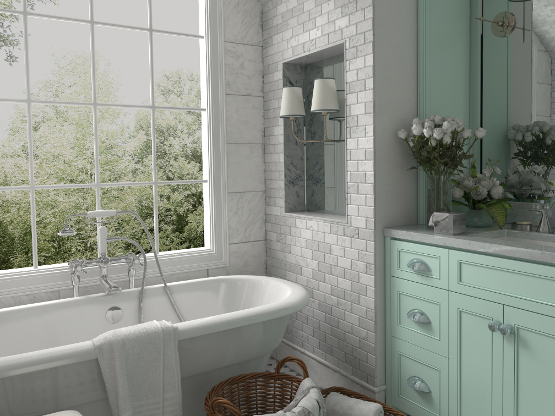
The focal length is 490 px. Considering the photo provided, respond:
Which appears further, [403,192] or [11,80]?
[11,80]

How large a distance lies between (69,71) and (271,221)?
557 centimetres

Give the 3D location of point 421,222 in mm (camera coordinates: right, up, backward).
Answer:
(875, -85, -2969)

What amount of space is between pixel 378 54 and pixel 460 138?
656mm

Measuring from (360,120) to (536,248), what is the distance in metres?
1.18

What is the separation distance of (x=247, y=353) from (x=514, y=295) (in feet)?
4.44

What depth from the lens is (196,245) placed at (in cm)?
905

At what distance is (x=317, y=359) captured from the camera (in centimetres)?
335

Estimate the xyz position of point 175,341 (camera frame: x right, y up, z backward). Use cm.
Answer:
(-47, -62, -229)

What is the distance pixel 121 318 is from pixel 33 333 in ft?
1.56

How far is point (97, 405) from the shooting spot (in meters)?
2.26

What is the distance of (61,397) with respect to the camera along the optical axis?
2140 mm

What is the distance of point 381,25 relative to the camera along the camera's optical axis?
2.73 meters

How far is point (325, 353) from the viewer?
328 centimetres

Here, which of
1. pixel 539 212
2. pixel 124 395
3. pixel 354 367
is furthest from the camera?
pixel 354 367

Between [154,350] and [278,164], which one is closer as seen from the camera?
[154,350]

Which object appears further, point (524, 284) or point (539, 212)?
point (539, 212)

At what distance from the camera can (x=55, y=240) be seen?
7749mm

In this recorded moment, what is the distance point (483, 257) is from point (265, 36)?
231cm

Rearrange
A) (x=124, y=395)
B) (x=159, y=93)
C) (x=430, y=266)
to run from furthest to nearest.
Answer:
(x=159, y=93), (x=430, y=266), (x=124, y=395)

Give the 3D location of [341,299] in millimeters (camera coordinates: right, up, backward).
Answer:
(402, -577, -3105)

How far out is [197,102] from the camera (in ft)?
29.0

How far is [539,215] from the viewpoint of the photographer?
278 cm
